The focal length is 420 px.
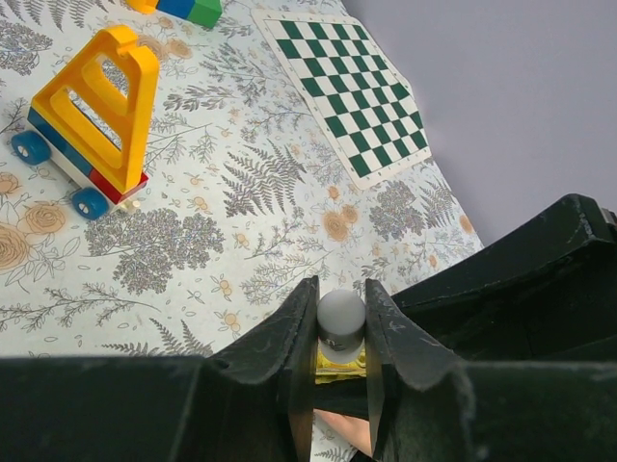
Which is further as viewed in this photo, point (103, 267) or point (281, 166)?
point (281, 166)

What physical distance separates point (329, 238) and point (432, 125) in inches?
17.71

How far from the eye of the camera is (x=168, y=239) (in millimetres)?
422

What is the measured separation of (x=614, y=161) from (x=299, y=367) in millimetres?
801

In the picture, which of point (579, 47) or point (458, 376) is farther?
point (579, 47)

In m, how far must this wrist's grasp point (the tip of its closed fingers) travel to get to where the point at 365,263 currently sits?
0.44

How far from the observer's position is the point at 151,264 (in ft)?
1.32

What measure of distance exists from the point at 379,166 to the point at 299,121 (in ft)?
0.55

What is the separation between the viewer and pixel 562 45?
670mm

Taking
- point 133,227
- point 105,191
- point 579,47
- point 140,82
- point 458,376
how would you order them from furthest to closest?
1. point 579,47
2. point 133,227
3. point 105,191
4. point 140,82
5. point 458,376

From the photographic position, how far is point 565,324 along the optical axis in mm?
137

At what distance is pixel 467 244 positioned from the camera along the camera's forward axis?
2.577 ft

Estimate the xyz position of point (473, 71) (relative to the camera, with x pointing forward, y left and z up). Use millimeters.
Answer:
(778, -322, 310)

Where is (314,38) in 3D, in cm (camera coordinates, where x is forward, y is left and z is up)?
(74.4, -1.3, 34.4)

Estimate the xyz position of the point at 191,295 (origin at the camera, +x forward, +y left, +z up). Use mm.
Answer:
(413, 112, -62)

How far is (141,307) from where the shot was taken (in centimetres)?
38.1

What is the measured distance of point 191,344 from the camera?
0.39 meters

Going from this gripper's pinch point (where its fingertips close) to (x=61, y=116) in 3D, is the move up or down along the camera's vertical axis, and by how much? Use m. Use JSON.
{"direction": "up", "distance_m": 0.109}

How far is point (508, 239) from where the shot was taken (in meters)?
0.15

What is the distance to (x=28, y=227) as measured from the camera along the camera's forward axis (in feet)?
1.17

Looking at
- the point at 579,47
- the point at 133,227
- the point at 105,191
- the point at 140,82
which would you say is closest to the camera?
the point at 140,82

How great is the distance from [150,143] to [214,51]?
0.20m

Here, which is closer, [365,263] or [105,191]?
[105,191]

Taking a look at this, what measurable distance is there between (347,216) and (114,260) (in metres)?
0.32

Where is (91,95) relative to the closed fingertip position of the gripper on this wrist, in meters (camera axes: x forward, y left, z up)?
(0.159, 0.165, 0.116)

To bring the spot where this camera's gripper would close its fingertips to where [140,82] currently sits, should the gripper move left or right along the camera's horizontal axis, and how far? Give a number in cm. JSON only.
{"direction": "left", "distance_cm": 11.9}

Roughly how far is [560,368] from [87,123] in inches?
14.79
